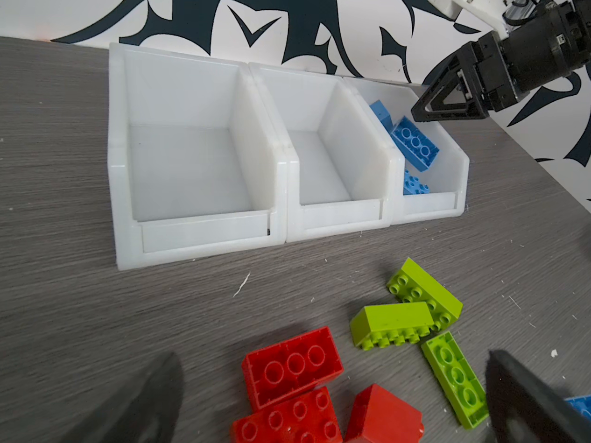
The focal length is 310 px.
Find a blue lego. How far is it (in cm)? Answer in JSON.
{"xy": [419, 151], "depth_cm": 39.3}
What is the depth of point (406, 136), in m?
0.402
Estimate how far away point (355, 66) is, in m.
0.649
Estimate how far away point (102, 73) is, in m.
0.359
